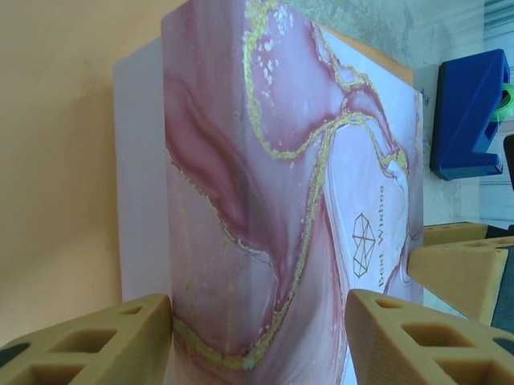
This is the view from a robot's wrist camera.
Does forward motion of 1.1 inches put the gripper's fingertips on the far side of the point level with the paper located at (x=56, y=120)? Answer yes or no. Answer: no
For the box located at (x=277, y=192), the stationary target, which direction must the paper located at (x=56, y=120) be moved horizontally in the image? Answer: right
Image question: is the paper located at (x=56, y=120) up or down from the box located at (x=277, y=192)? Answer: up
